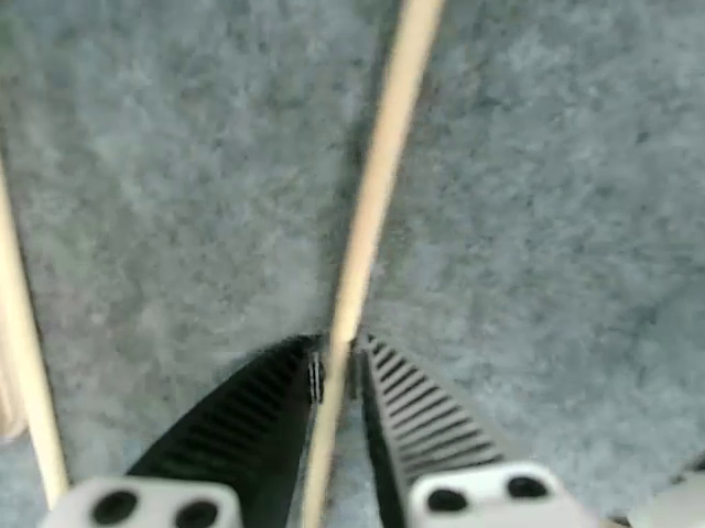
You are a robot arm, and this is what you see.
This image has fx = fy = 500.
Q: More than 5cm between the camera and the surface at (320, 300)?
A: yes
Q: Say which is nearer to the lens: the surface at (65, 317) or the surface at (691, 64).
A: surface at (691, 64)
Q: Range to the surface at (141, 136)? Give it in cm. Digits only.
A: 9.8
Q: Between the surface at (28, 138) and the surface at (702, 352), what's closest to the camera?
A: surface at (28, 138)
